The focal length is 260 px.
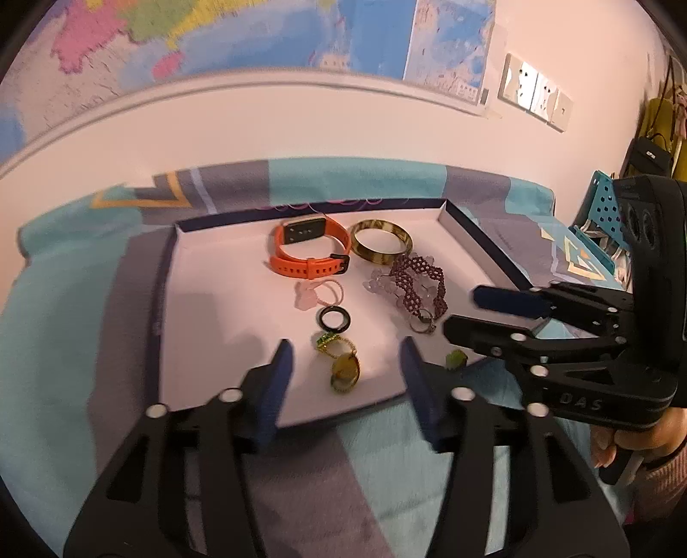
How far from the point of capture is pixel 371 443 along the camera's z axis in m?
0.13

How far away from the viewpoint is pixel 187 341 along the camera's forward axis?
0.501ft

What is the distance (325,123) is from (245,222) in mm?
157

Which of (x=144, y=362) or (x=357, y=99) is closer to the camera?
(x=144, y=362)

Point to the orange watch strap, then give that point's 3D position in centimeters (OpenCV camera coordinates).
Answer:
[307, 266], at (-2.9, -0.8, 20.0)

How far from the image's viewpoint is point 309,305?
0.19 meters

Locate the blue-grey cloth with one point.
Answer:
(64, 300)

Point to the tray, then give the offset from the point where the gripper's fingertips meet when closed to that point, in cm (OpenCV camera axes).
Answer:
(206,300), offset (-10.4, -1.7, 4.9)

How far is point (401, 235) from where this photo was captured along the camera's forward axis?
0.868ft

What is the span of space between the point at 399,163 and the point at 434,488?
1.169 feet

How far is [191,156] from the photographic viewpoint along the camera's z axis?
0.25 metres

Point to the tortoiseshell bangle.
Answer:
(379, 247)

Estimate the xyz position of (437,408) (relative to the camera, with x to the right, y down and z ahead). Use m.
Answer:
(0.029, 0.041, 0.071)

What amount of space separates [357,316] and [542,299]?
5.24 inches

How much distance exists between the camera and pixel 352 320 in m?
0.19

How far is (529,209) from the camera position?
45.6 centimetres

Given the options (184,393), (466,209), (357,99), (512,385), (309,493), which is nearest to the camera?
(309,493)

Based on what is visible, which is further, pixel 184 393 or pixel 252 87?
pixel 252 87

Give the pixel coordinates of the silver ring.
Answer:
(421, 320)

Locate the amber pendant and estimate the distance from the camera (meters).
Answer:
(344, 373), 0.149 meters

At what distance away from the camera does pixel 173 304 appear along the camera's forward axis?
166mm

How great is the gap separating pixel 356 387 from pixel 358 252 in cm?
12.4

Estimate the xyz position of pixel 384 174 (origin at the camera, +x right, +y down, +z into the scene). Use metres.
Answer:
(0.051, -0.135, 0.326)
